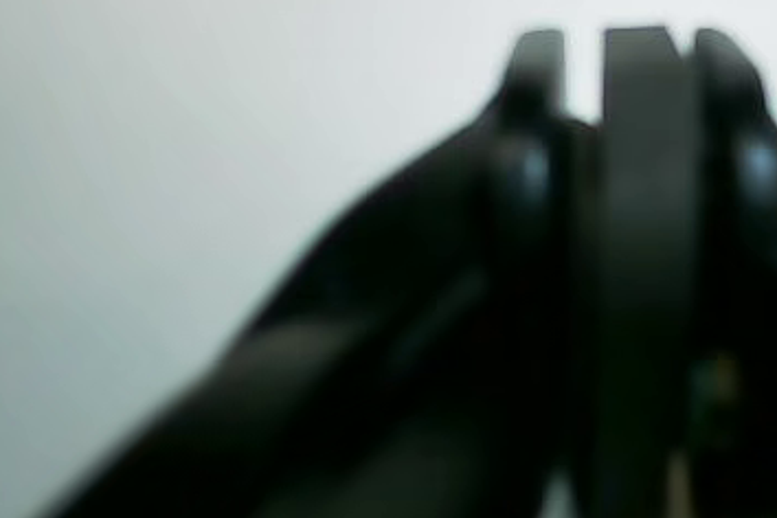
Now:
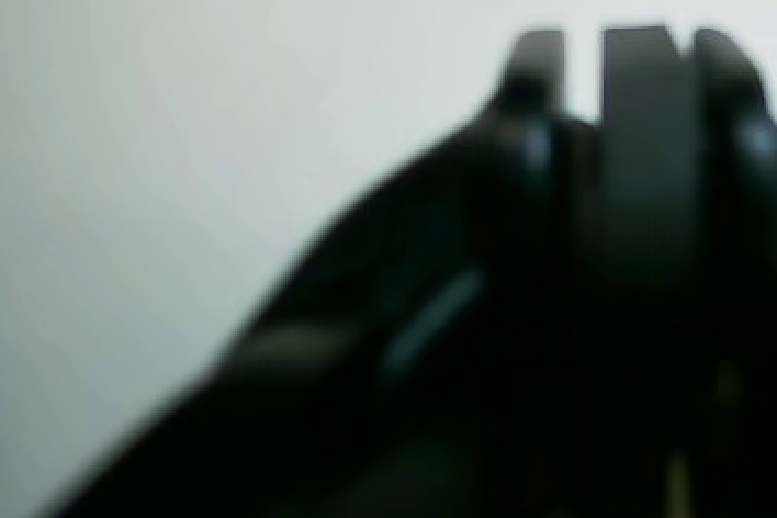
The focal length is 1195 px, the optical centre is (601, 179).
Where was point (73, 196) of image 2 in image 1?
out of view
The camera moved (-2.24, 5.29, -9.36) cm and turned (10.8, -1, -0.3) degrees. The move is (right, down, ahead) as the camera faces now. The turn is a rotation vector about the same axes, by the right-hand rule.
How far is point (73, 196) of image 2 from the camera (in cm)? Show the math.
Match in image 1: out of view, so can't triangulate
Depth ≈ 25.2 cm
